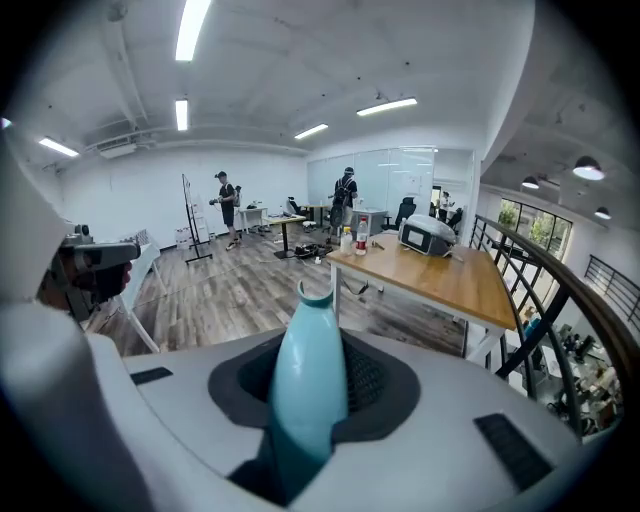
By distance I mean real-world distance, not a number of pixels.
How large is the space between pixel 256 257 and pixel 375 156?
4.059 m

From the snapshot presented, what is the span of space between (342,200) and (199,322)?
3098mm

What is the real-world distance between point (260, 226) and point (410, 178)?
4794 millimetres

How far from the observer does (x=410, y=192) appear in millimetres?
3304

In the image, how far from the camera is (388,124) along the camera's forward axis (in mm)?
3054

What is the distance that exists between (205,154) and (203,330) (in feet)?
16.019

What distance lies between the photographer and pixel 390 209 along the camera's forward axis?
377.7cm

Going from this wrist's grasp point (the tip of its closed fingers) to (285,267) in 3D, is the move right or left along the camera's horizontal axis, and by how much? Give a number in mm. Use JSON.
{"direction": "left", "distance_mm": 578}

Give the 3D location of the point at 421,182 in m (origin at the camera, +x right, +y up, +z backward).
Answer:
(2.447, 1.740, -3.061)

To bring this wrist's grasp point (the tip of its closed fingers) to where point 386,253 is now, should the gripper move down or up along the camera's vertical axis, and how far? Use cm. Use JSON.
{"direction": "up", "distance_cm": 5.8}

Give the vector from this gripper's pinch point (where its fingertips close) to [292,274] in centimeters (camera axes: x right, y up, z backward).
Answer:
(-41.9, -25.6, -217.2)

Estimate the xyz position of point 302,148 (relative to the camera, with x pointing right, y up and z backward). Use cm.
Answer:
(-67.8, 403.5, -505.9)

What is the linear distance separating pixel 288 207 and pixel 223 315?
4943mm

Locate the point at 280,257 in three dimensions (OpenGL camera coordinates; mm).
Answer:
(-760, -61, -2831)

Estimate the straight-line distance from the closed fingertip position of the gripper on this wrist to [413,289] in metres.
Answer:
0.661

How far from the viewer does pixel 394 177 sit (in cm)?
349.0

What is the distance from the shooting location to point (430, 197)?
3.007 metres

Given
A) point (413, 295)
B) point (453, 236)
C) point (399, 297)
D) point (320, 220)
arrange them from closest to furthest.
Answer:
point (413, 295) → point (453, 236) → point (399, 297) → point (320, 220)

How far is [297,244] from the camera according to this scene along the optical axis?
3.606 metres

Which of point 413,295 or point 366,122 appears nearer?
point 413,295

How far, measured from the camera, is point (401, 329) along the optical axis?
1.251m

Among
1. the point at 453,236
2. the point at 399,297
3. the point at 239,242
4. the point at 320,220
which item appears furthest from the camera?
the point at 320,220

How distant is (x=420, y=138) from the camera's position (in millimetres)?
2697

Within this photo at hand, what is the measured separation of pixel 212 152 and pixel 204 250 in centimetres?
302.1

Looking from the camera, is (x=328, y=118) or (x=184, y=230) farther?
(x=328, y=118)

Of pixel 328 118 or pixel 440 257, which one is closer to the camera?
pixel 440 257

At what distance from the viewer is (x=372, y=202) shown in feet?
13.435
